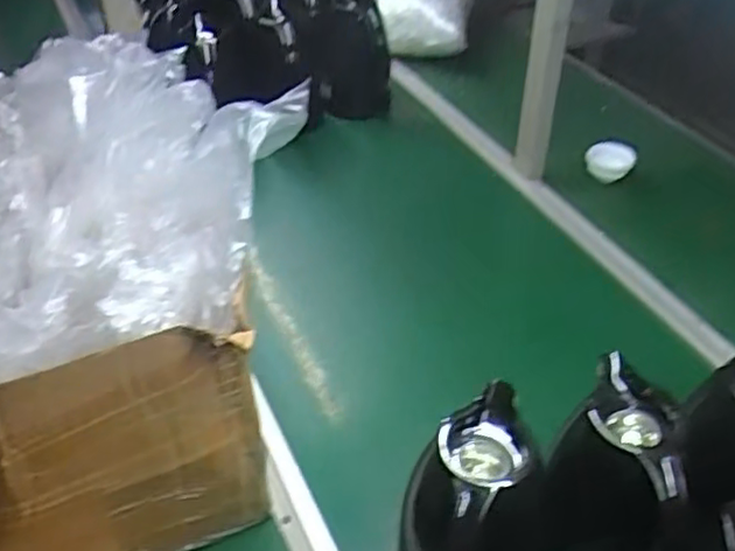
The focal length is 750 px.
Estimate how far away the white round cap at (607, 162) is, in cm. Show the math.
Opposite edges: (584, 160), (637, 160)
Real size ≈ 8.4 cm
Size in the image = 637 - 584 = 53 px
Depth = focal length * real size / size in the image = 750 * 8.4 / 53 = 118.9 cm
